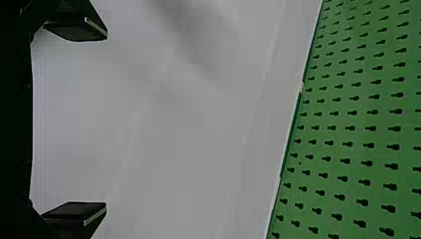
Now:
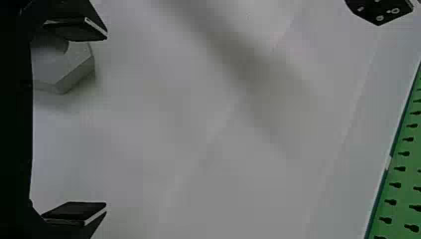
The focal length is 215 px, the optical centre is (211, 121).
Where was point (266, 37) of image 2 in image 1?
out of view
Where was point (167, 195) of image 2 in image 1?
[133, 123]
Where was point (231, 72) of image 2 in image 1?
[169, 16]
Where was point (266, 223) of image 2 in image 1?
[215, 139]
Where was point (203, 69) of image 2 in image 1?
[143, 14]
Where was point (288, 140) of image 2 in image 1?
[224, 73]
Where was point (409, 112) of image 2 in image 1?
[314, 46]
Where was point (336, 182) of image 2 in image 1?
[264, 104]
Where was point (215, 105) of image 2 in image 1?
[160, 46]
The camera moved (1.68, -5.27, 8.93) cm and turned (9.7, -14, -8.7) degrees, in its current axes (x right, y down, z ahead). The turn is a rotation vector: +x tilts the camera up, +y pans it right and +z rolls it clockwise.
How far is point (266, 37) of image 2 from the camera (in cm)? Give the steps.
In image 1: out of view, so can't triangulate
Estimated depth ≈ 43.2 cm
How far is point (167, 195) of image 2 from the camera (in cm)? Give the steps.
In image 1: (133, 123)
Lens distortion: small
Without the rotation = (133, 123) rotated by (-9.7, 14, 8.7) degrees = (186, 151)
Disparity in y = 151 - 195 = -44 px
Pixels from centre = 151 - 121 = 30 px
Depth = (focal length × move down - pixels from centre × move ahead) / disparity = (215 × (-5.27) - 30 × 8.93) / (-44) = (-1133.05 - 267.9) / (-44) = -1400.95 / (-44) = 31.8 cm
